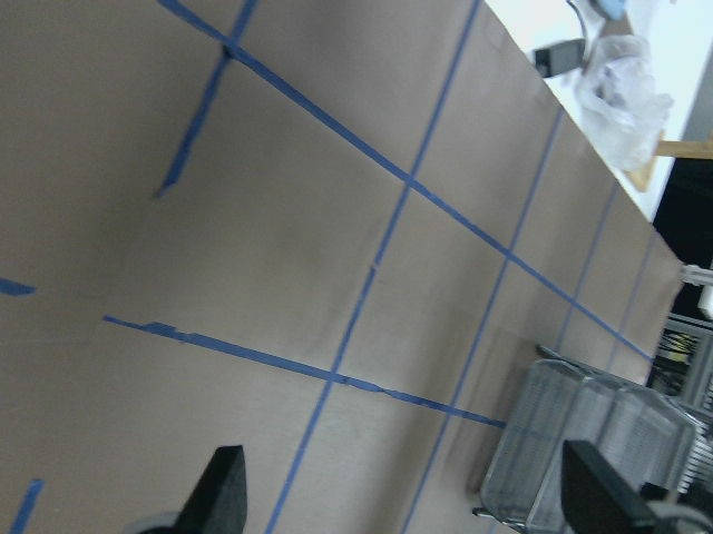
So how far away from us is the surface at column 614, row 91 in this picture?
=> Approximately 100.1 centimetres.
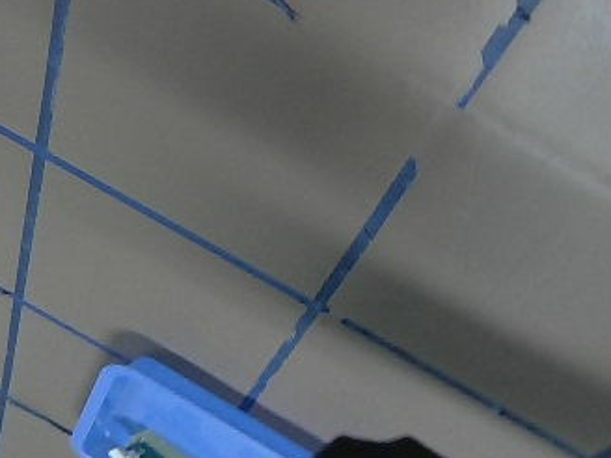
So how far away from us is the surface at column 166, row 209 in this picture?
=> Approximately 64.3 centimetres.
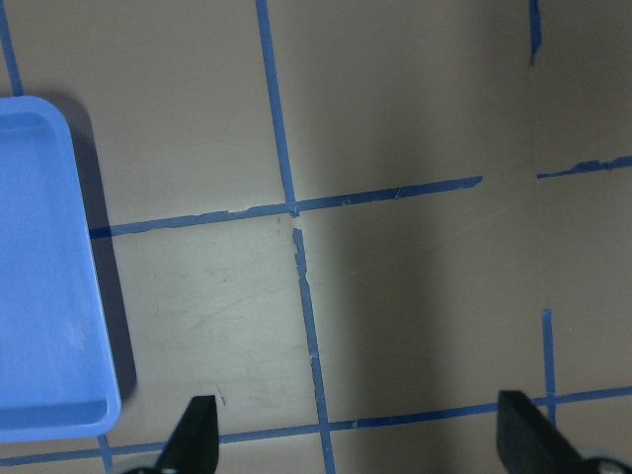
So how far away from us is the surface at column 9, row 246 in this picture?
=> Approximately 45.4 centimetres.
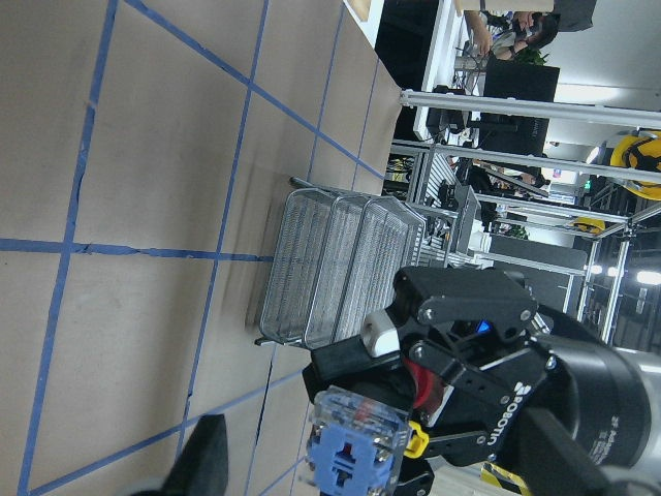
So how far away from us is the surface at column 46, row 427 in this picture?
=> Approximately 45.9 centimetres.
